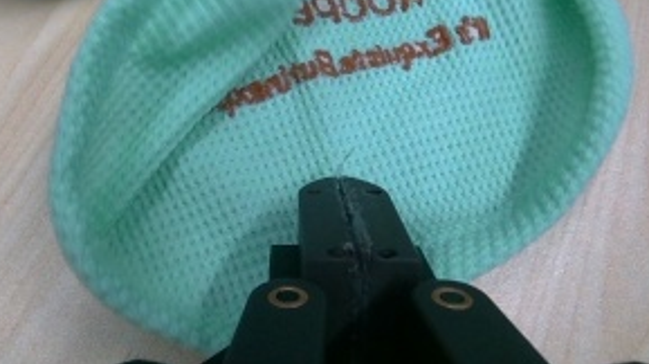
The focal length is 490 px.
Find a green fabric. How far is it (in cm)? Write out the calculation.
Position in the image: (477, 126)
Edges: (59, 134), (614, 134)
Apparent size = 614 - 59 = 555 px
True size ~ 12.8 cm
Depth = focal length * true size / apparent size = 490 * 12.8 / 555 = 11.3 cm
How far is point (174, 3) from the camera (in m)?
0.100
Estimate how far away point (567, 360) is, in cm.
11.0
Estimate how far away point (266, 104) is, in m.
0.101
